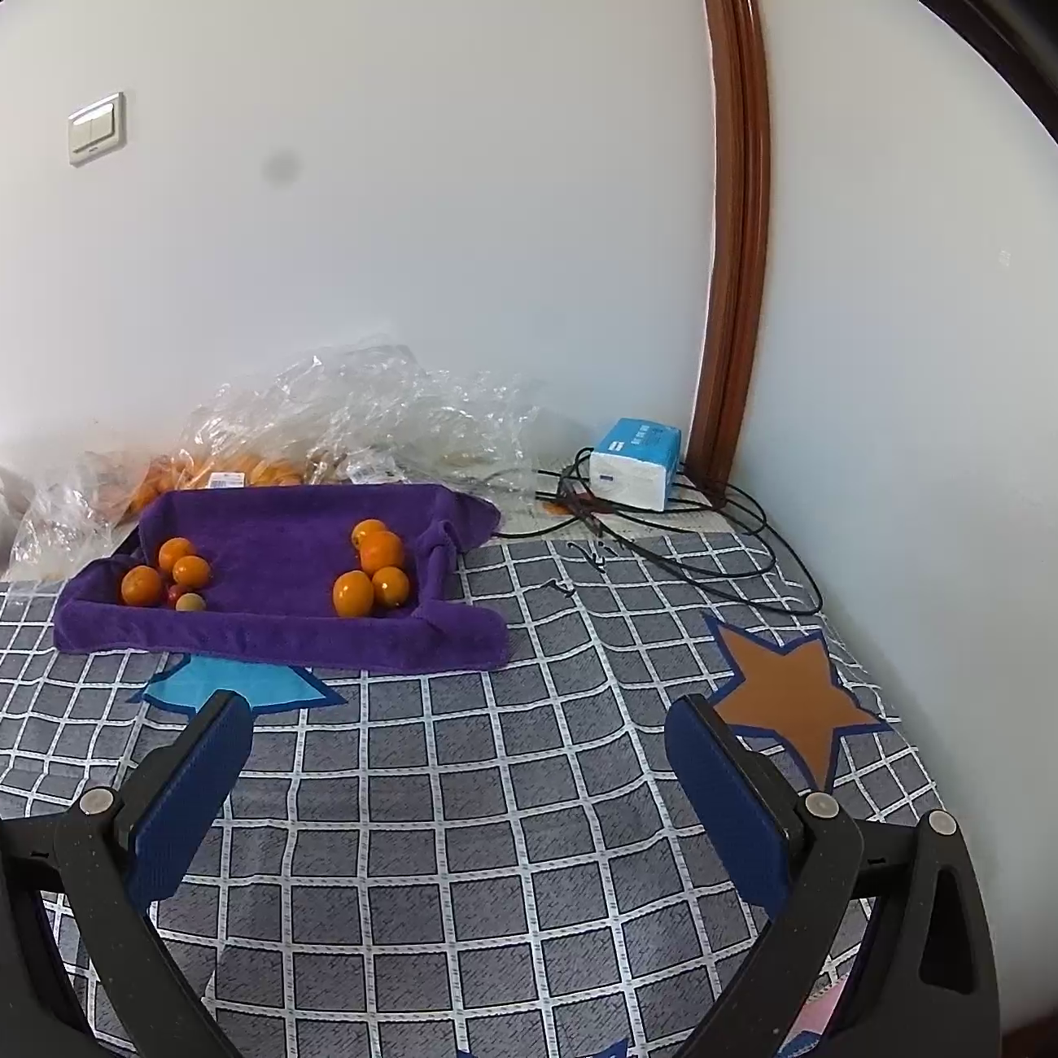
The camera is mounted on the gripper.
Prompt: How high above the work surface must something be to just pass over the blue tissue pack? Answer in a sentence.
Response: Its top is 0.057 m up.

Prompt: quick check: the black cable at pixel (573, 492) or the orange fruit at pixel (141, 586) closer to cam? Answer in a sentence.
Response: It's the orange fruit.

